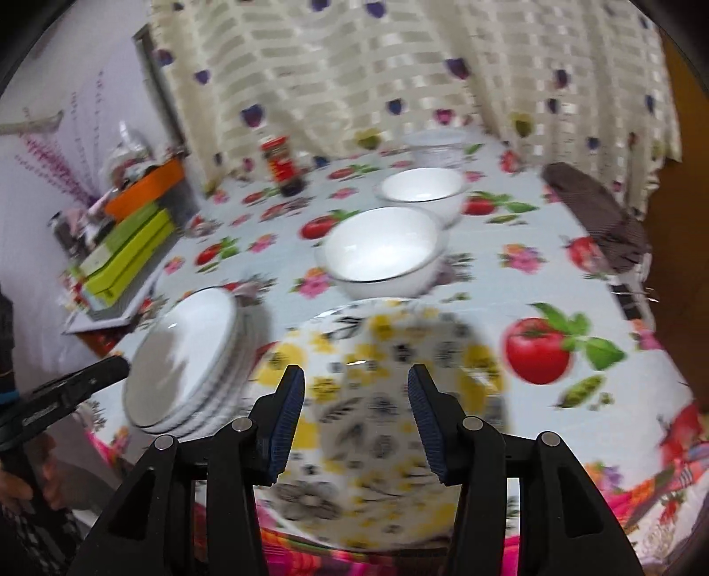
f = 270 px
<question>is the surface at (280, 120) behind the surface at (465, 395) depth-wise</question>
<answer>yep</answer>
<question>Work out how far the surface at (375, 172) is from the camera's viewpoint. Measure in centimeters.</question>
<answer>54.9 cm</answer>
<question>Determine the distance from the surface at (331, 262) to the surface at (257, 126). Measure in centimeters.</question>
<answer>57.2 cm</answer>
